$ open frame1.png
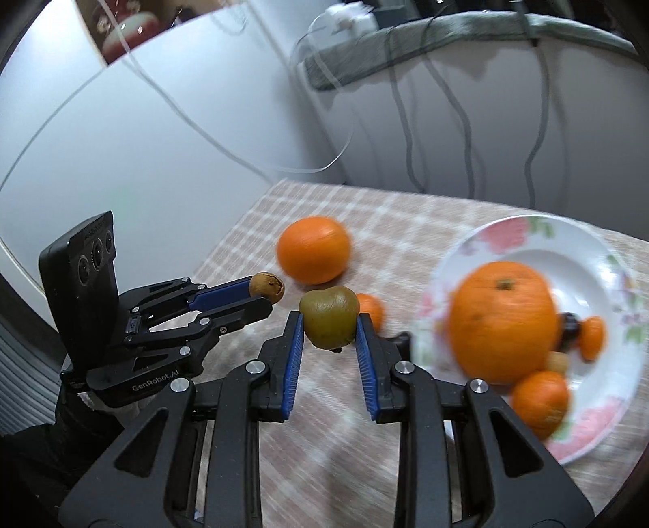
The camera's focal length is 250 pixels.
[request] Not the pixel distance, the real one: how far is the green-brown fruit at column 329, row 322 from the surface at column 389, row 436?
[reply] 10.0 centimetres.
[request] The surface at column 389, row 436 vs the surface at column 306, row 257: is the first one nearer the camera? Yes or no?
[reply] Yes.
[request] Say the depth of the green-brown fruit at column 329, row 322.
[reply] 11.3 centimetres.
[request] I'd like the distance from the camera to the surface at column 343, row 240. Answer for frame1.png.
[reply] 22.5 centimetres.
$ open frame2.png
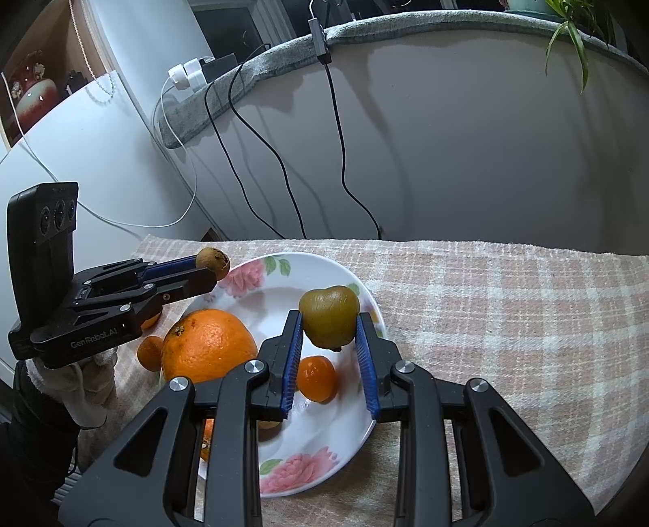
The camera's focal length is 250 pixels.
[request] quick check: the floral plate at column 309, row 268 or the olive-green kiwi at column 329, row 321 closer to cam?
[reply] The olive-green kiwi.
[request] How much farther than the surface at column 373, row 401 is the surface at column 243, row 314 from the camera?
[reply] 12.8 centimetres.
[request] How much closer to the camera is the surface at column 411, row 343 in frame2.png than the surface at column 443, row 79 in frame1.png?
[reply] 12.8 centimetres.
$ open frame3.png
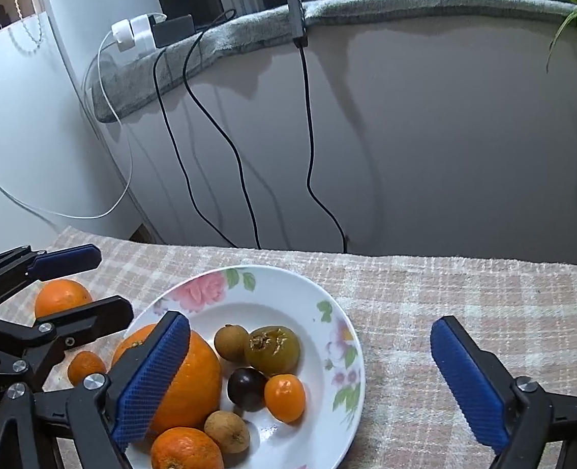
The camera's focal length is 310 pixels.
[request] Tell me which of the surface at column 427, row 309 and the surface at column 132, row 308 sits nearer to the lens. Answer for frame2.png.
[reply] The surface at column 132, row 308.
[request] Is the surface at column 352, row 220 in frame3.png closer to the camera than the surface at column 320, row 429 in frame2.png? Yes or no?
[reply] No.
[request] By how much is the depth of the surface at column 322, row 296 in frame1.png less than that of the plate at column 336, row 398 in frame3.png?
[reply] 2.9 centimetres.
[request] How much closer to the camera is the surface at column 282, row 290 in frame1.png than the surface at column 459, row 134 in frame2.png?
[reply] 8.3 centimetres.
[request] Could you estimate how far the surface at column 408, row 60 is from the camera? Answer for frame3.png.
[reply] 27.8 centimetres.
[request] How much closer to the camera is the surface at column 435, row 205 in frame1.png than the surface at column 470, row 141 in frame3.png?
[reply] 6.0 centimetres.
